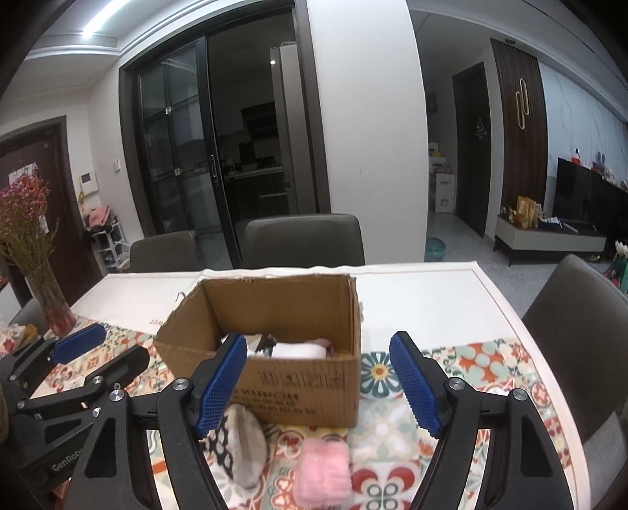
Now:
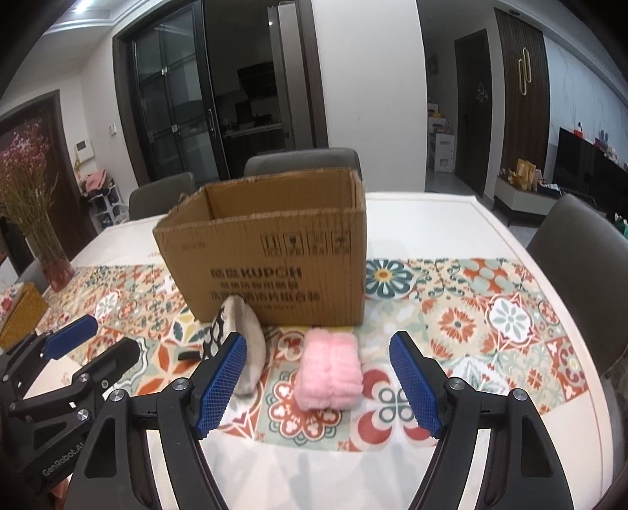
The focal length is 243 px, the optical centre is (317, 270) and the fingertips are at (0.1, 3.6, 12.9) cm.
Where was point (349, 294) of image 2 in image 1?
[342, 411]
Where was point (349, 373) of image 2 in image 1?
[340, 483]
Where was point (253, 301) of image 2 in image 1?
[254, 409]
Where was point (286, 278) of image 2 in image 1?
[284, 399]
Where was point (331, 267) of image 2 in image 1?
[326, 396]
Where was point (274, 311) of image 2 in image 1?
[273, 416]
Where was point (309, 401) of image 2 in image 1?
[305, 503]
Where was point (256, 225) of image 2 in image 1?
[253, 364]
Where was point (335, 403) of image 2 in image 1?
[327, 505]
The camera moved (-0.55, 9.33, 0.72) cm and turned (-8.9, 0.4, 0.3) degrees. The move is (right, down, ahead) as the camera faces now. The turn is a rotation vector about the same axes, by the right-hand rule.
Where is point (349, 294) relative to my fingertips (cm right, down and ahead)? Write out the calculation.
Same point in image 1: (342, 411)
Lens distortion: too large to triangulate
Depth by eye ≈ 25.1 cm
Right of the camera = (x − centre x) × depth / focal length = (349 − 317) × 25.1 / 243 = 3.3 cm
Down from the camera = (y − centre y) × depth / focal length = (294 − 270) × 25.1 / 243 = 2.5 cm
Offset = (right, down, depth) − fingertips = (3.3, 2.5, 25.1) − (0.1, 3.6, 12.9) = (3.2, -1.1, 12.2) cm
Between the fingers? no
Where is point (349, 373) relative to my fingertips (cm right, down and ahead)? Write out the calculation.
Same point in image 1: (340, 483)
Lens distortion: too large to triangulate
Depth by eye ≈ 19.3 cm
Right of the camera ≈ 2.7 cm
Down from the camera ≈ 8.8 cm
Offset = (right, down, depth) − fingertips = (2.7, 8.8, 19.3) − (0.1, 3.6, 12.9) = (2.6, 5.2, 6.4) cm
Between the fingers? no
